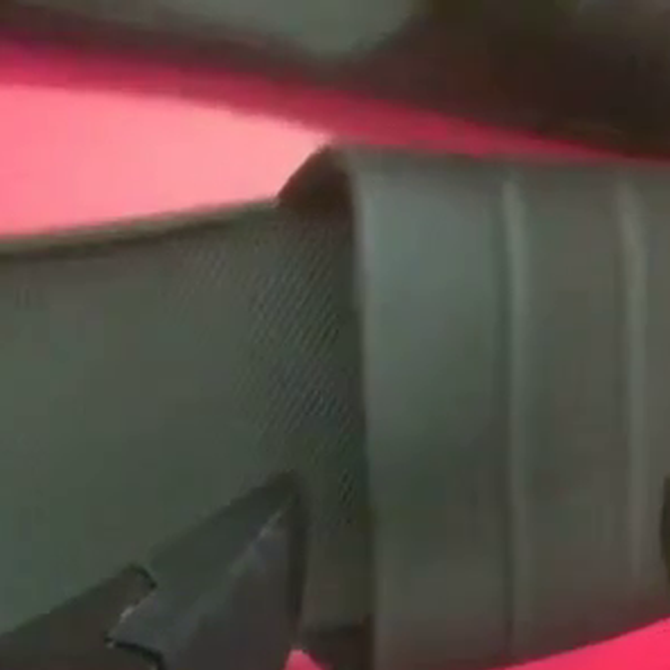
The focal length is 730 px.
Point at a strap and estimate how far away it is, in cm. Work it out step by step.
Position in the image: (517, 443)
Edges: (504, 166), (524, 659)
Apparent size = √((524 - 504)² + (659 - 166)²) = 493 px
Actual size ≈ 8.7 cm
Depth = focal length · actual size / apparent size = 730 · 8.7 / 493 = 12.9 cm
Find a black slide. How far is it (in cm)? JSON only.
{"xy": [463, 337], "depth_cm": 11.3}
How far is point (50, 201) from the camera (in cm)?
15.9
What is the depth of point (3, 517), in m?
0.14
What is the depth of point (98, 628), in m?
0.06
